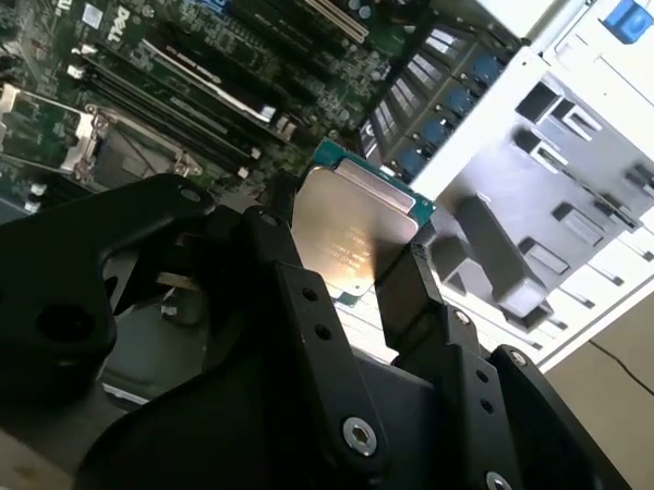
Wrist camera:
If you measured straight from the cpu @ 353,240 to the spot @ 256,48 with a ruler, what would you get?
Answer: 24.3 cm
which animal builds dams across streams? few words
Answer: The beaver
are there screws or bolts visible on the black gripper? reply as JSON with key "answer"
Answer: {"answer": "yes"}
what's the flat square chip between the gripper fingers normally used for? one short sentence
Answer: It's a processor, used to run a computer's instructions and calculations.
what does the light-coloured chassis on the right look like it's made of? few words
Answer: Sheet metal
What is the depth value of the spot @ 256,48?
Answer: 32.8 cm
